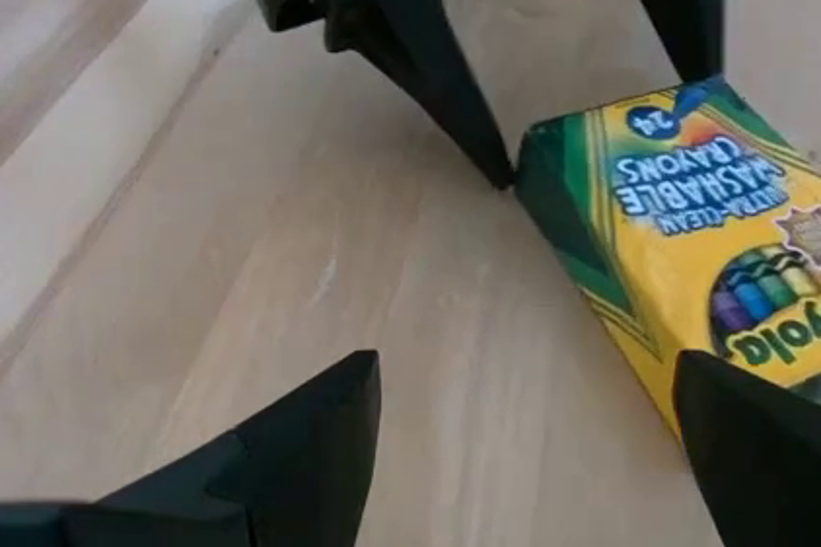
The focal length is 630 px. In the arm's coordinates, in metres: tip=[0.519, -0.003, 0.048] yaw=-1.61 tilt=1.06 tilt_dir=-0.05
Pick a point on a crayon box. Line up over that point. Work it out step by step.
Crayon box: at (728, 261)
Going straight down, the gripper lands at: (508, 482)
Error right in the image ~ 0.054 m
Error up in the image ~ 0.044 m
Image right, in the arm's axes = (cos(yaw), sin(yaw)) = (cos(-1.61), sin(-1.61)) = (-0.039, -0.999)
Image up, in the arm's axes = (-sin(yaw), cos(yaw)) = (0.999, -0.039)
Move = error right * image right + error up * image up = 0.054 * (-0.039, -0.999) + 0.044 * (0.999, -0.039) = (0.042, -0.056) m
Target = tip + move = (0.519, -0.003) + (0.042, -0.056) = (0.561, -0.059) m
Length of the move = sqrt(0.042**2 + (-0.056)**2) = 0.070 m
Already lined up (within 0.02 m)? 0.070 >= 0.02, so no
